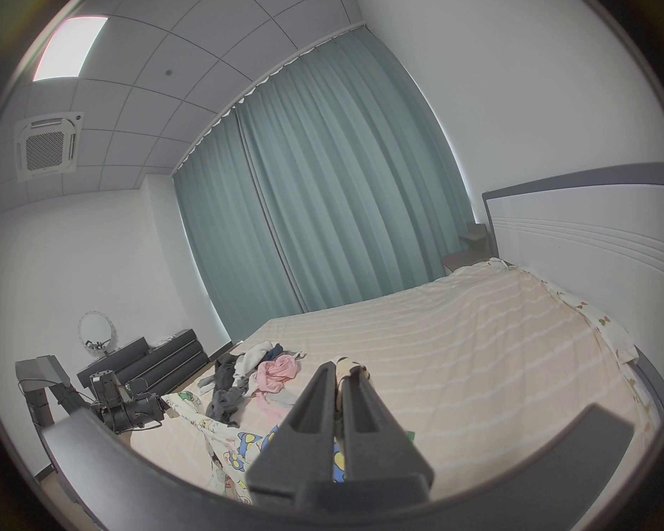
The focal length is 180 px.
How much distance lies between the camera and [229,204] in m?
1.909

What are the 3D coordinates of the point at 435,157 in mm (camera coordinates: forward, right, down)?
(1204, 812, -853)

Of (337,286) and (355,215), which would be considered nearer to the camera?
(355,215)

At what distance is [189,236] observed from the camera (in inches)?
91.33

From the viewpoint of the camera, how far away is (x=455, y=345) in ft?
1.704

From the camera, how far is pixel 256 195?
1.754 meters

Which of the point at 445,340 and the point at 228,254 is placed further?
the point at 228,254

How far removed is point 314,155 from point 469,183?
50.38 inches

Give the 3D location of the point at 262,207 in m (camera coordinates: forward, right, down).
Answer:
(1.762, -0.707, -0.590)

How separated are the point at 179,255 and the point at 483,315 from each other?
3186 millimetres

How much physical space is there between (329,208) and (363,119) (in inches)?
32.28

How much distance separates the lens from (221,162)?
1824 mm

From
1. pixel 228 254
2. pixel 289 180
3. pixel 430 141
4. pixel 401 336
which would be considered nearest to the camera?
pixel 401 336

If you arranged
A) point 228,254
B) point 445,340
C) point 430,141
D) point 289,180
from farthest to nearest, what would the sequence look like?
point 228,254, point 289,180, point 430,141, point 445,340

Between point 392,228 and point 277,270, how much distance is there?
3.904 feet

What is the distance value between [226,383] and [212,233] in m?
2.023

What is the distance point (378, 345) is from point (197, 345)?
2.557 metres

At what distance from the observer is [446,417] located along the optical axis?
317 millimetres

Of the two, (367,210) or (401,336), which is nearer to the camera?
(401,336)

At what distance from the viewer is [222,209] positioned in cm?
196.6

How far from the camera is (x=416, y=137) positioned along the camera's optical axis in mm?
1200

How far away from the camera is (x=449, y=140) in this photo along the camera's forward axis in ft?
3.518

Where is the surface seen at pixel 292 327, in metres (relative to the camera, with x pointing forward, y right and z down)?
(1.338, -0.300, 0.471)
